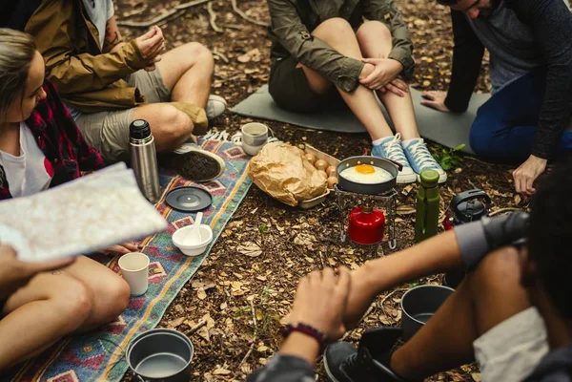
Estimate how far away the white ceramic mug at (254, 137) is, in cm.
408.6
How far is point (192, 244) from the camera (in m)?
3.326
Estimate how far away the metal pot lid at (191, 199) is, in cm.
369.9
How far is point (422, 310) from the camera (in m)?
2.756
